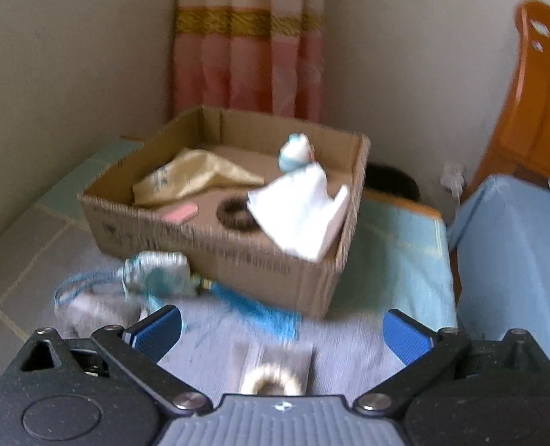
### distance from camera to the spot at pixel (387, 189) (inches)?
I'd say 42.7 inches.

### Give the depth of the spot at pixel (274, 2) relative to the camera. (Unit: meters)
I'd estimate 0.545 meters.

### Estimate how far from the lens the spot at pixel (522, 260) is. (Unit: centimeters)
Somewhere near 54.2 centimeters.

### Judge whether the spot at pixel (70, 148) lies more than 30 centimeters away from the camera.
Yes

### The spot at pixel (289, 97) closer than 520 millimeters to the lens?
No

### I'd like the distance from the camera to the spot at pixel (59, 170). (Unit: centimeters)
Around 43.0 centimeters.

